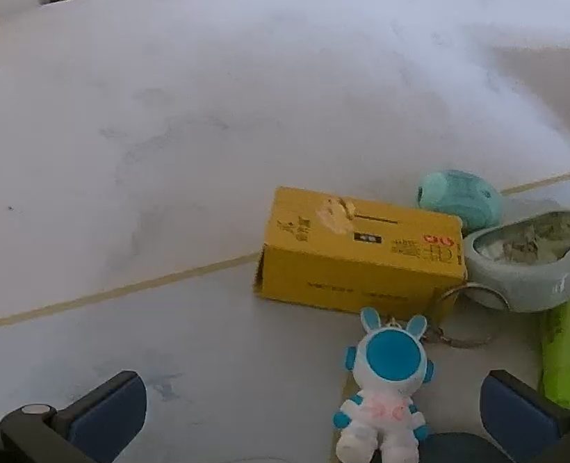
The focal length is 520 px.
Question: Does the camera see the yellow box at (355, 254) from a shorter distance than the spot at pixel (73, 437)? Return a boolean.
Answer: False

Question: Does the camera see the spot at pixel (550, 407) from a shorter distance than the spot at pixel (491, 348)? Return a boolean.
Answer: True

Question: Does the camera see the spot at pixel (336, 375) from a shorter distance than the spot at pixel (368, 456)? Return a boolean.
Answer: False

Question: What is the depth value of the spot at pixel (491, 457) in cm?
Answer: 15.7 cm.

Question: Depth of the spot at pixel (314, 416) from the viewer in cm?
Answer: 17.0 cm.

Question: How far is the yellow box at (355, 254) from the spot at pixel (336, 375) in cm?
Answer: 4.4 cm.

